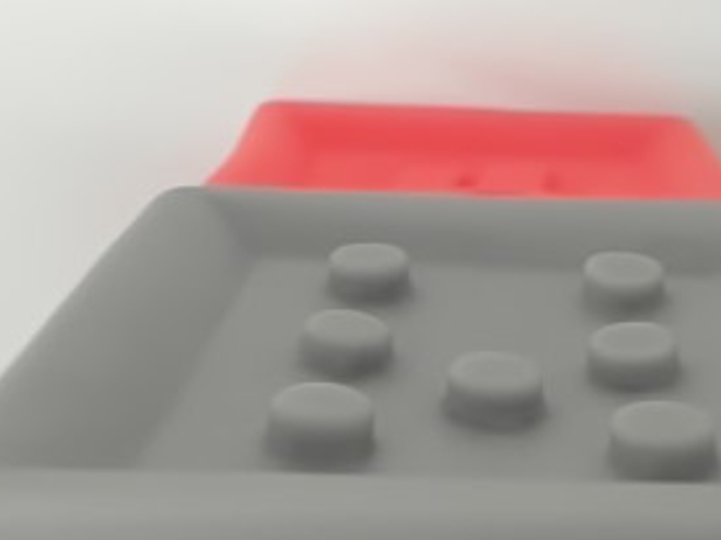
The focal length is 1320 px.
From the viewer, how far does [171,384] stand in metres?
0.084

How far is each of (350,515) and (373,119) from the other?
0.330 ft

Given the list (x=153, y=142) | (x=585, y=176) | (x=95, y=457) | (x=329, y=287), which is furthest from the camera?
(x=153, y=142)

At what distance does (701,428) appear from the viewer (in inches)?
2.92

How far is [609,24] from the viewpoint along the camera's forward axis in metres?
0.161

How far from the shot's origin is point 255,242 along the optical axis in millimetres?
103

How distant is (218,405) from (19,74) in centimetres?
10.0

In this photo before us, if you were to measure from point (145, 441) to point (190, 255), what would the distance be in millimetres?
24

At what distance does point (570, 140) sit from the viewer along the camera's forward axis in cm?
15.8

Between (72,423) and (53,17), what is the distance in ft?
0.331

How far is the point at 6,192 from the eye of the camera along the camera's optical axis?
175 mm

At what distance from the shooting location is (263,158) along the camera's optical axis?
0.493 feet

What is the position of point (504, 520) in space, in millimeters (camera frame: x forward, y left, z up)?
(67, -7, -13)

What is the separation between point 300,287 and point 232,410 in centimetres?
1.8

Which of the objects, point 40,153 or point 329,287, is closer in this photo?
point 329,287

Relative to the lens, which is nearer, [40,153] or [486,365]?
[486,365]

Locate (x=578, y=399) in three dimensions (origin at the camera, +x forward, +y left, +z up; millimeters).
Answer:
(82, -14, -8)

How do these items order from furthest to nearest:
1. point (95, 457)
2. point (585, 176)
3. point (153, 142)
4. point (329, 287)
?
point (153, 142), point (585, 176), point (329, 287), point (95, 457)

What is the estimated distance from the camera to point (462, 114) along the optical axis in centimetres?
16.5

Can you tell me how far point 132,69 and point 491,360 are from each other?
0.098 metres

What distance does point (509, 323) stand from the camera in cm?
9.2

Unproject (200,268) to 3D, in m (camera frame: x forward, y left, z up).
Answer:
(0.098, 0.012, 0.000)
